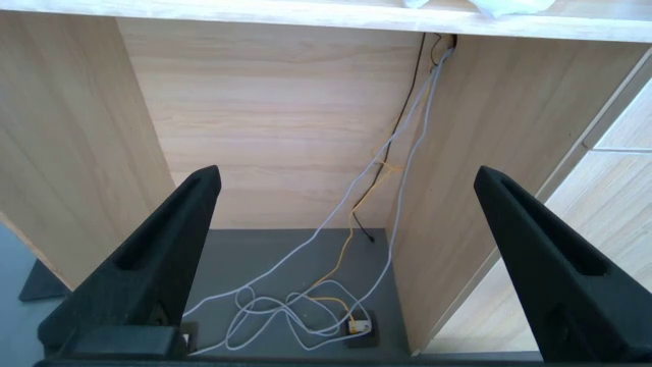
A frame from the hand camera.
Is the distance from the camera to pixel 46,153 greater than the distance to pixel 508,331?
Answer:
no
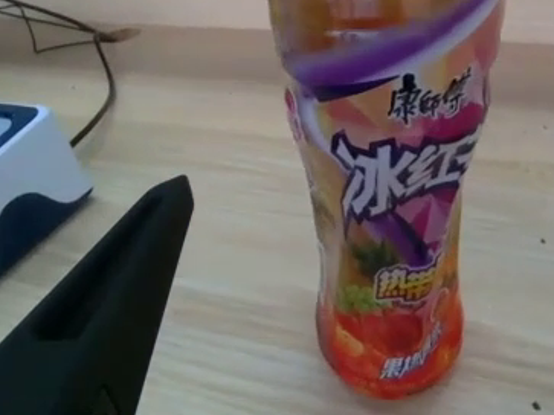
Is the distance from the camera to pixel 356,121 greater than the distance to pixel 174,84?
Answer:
no
